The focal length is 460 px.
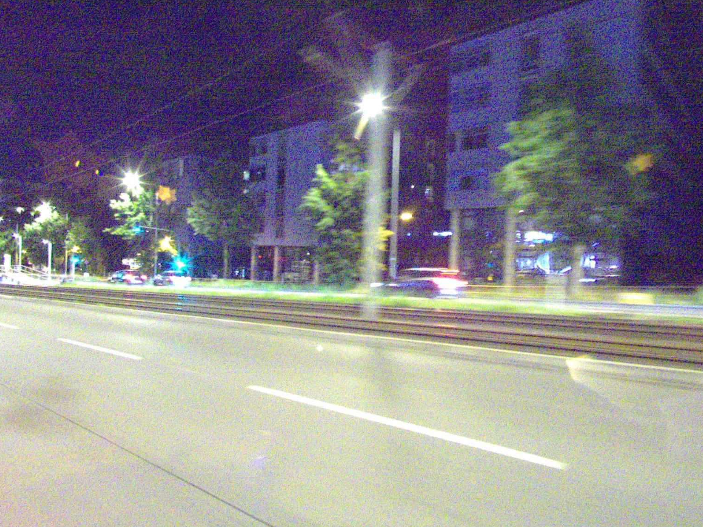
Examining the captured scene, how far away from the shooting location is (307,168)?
53.7 metres

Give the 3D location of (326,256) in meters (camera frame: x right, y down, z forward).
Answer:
(-1.90, -0.50, 33.88)

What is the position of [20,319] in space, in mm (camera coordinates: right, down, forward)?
(-9487, 1548, 12565)

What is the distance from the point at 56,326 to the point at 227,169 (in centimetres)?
3483

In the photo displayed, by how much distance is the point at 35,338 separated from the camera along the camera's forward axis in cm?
898

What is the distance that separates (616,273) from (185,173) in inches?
2421

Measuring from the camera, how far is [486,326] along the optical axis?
10.8 meters

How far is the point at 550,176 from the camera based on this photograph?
2256cm

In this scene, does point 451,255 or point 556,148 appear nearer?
point 556,148

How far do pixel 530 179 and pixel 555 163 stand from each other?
129 centimetres

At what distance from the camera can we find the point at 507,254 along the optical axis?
38.6 meters

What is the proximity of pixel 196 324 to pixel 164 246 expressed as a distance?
45987mm

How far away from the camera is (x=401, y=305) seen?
51.4 ft

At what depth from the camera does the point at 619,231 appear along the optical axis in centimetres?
2300

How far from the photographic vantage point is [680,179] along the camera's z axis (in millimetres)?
46746

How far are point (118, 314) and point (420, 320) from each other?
860 centimetres

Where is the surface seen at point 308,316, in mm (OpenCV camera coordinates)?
(-1151, 1382, 12332)

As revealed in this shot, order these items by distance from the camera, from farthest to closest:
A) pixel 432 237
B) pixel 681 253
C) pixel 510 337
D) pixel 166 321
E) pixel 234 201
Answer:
pixel 432 237, pixel 681 253, pixel 234 201, pixel 166 321, pixel 510 337

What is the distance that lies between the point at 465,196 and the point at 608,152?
60.5ft

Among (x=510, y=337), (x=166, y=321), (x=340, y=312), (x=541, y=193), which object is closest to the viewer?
(x=510, y=337)

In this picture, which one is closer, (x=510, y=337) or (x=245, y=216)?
(x=510, y=337)

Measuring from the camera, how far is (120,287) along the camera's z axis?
1157 inches
